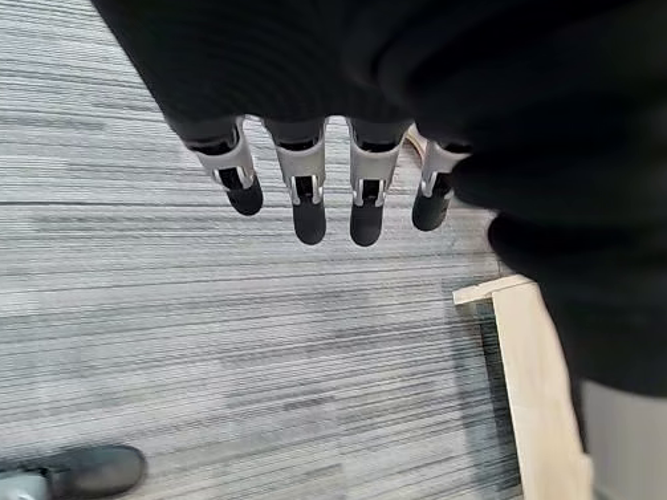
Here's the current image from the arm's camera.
I'd like to know the distance between the surface at column 458, row 307 and the surface at column 360, row 362. Report lengths in millimetres. Just the number. -> 220
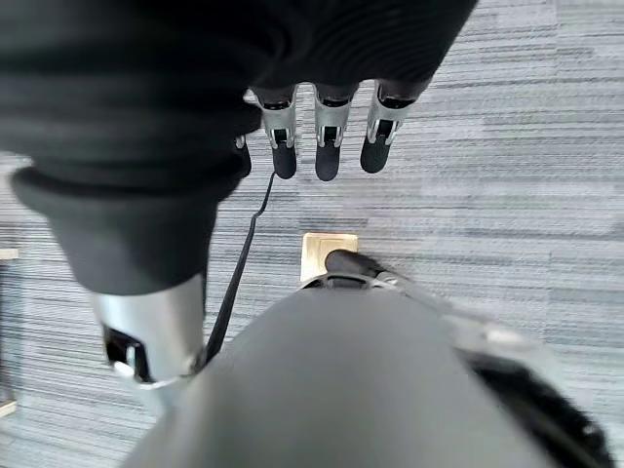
I'd like to know the distance between the surface at column 101, row 306 and the surface at column 536, row 91. Report lengths in millimetres. Just the number. -> 719
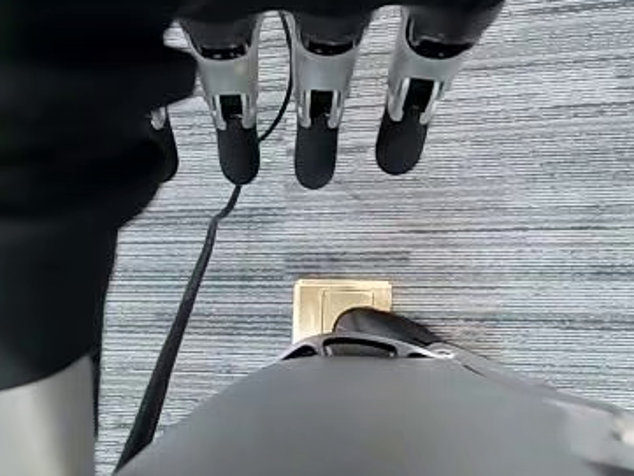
I'd like to know the distance between the surface at column 216, row 223 and the surface at column 229, row 122. Report lengths in millimetres. Just the number. -> 469
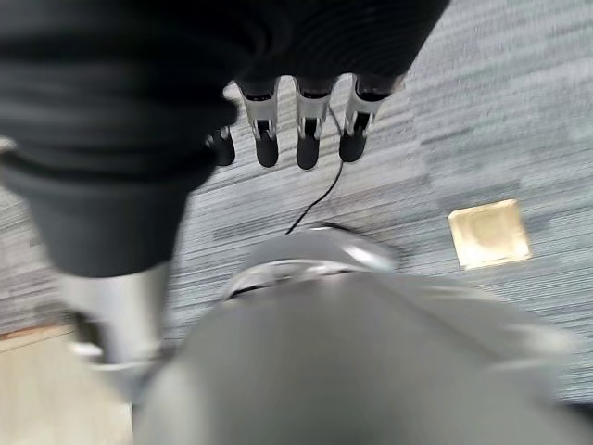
I'd like to know the distance between the surface at column 318, row 99 and the surface at column 441, row 428. Report lengths in millimetres. Just the number. -> 156
